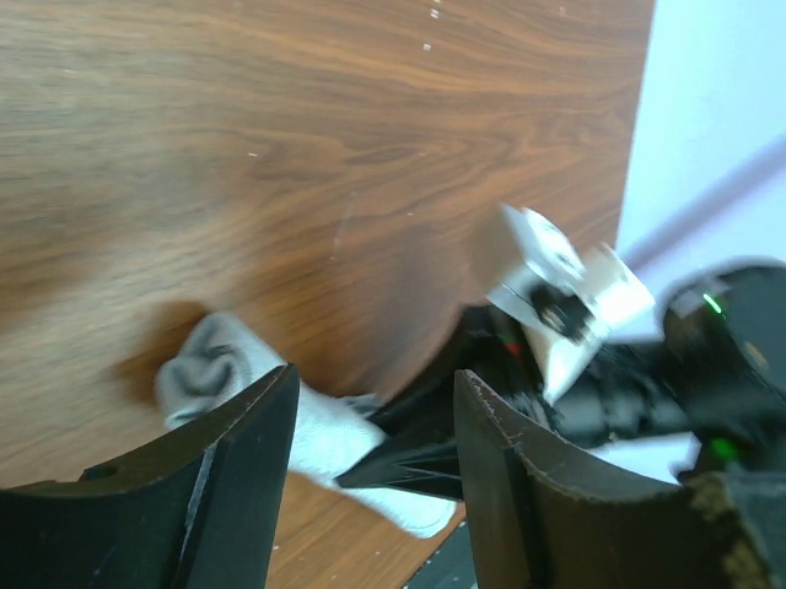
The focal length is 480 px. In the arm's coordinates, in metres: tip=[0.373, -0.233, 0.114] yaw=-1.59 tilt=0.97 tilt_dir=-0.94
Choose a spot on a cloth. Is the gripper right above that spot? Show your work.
Cloth: pixel (222, 358)
Spot straight below the gripper: (206, 305)
Offset right in the image ≈ -0.006 m (as if seen from straight overhead; perspective puts the point's pixel right of the landing spot)
Offset up in the image ≈ -0.017 m
Image right, in the arm's axes = (cos(yaw), sin(yaw)) = (cos(-1.59), sin(-1.59)) = (-0.019, -1.000)
Image up, in the arm's axes = (-sin(yaw), cos(yaw)) = (1.000, -0.019)
Move = offset right × image right + offset up × image up = -0.006 × (-0.019, -1.000) + (-0.017) × (1.000, -0.019) = (-0.017, 0.006) m
New position = tip + move = (0.373, -0.233) + (-0.017, 0.006) = (0.356, -0.227) m
Distance to move = √((-0.017)² + 0.006²) = 0.018 m
Lined up (within 0.02 m)? 0.018 < 0.02, so yes
